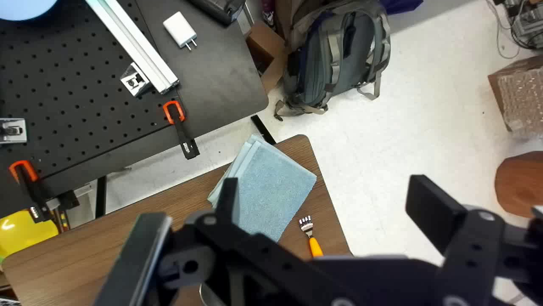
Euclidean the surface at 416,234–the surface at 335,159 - 0.6 m
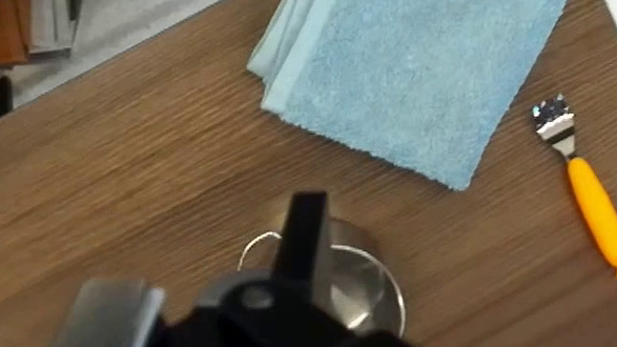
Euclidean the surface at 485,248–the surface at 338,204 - 0.1 m
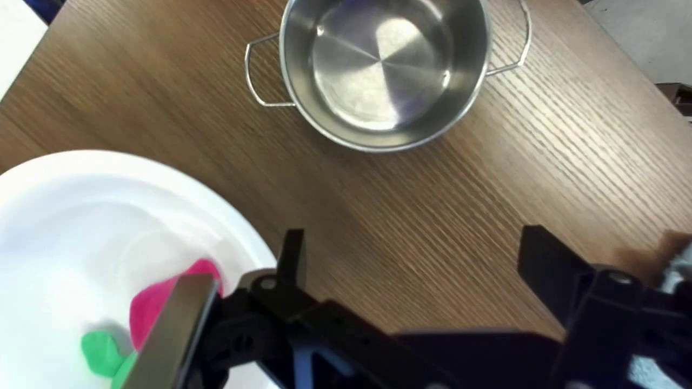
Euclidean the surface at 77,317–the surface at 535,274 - 0.3 m
